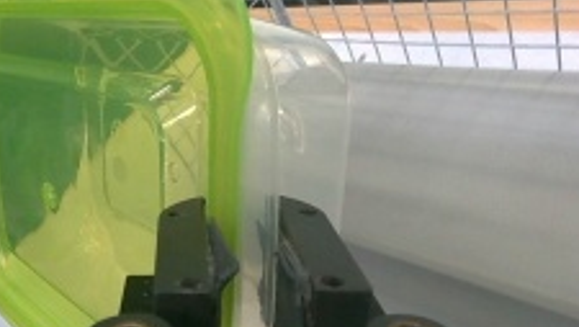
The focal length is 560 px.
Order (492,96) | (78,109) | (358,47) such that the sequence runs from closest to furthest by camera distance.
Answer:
(78,109), (492,96), (358,47)

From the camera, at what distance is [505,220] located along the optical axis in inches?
13.08

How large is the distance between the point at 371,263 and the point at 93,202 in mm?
216

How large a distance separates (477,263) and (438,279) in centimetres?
2.4

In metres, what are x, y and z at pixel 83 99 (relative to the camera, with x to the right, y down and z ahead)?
(-0.065, -0.021, 0.170)

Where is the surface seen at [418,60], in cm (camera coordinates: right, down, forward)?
(9.3, -7.6, 45.0)

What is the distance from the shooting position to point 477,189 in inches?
13.94

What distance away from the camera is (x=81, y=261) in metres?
0.188

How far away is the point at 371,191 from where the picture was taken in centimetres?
38.3

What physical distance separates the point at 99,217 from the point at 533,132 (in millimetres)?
281

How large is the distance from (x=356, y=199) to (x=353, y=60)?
0.152 meters

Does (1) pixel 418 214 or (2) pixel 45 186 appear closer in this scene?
(2) pixel 45 186

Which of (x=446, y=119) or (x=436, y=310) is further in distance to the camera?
(x=446, y=119)

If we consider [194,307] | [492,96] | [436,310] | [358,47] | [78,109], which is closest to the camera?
[194,307]

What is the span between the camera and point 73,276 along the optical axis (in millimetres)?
191

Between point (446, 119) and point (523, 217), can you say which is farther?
point (446, 119)

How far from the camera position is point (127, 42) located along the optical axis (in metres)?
0.156

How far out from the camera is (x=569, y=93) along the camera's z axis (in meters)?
0.376

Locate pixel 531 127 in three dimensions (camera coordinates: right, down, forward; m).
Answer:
(0.143, -0.020, 0.371)

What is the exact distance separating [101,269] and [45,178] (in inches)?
1.48

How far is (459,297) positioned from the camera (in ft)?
1.051

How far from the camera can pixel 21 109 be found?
0.600 ft

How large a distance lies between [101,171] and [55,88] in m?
0.031
